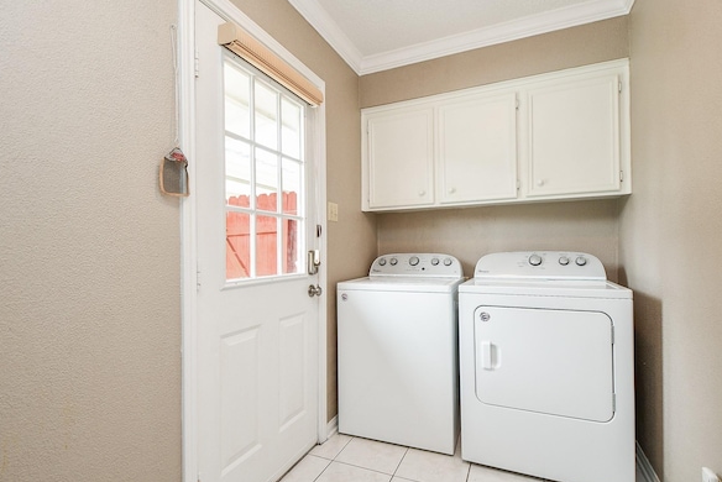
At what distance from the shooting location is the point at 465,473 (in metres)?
1.69

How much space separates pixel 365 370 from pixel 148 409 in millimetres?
1188

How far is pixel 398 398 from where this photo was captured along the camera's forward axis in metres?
1.94

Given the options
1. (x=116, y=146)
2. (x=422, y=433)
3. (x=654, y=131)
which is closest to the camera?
(x=116, y=146)

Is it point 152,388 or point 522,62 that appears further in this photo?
point 522,62

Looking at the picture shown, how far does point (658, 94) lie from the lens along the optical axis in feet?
4.87

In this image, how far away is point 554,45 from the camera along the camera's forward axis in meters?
2.04

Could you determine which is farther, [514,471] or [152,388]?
[514,471]

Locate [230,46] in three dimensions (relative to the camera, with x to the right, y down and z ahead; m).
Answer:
(-0.51, -0.77, 1.37)

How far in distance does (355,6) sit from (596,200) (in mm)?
1888

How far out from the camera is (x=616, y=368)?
60.1 inches

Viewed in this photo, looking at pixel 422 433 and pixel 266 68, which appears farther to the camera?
pixel 422 433

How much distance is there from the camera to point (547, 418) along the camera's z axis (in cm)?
162

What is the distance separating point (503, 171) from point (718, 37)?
1.13 m

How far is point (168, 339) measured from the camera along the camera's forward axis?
3.81ft

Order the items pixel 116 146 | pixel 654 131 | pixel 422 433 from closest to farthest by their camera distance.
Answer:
pixel 116 146
pixel 654 131
pixel 422 433

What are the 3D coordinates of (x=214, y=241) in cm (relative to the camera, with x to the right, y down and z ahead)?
(-56, 0, 134)

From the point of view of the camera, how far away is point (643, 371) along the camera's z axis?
1694 millimetres

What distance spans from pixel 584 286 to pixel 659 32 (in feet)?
3.84

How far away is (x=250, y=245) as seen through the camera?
1.54 meters

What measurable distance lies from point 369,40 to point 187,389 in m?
2.23

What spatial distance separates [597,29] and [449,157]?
3.49 ft

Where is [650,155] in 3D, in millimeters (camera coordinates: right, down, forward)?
(1345, -398, 1573)
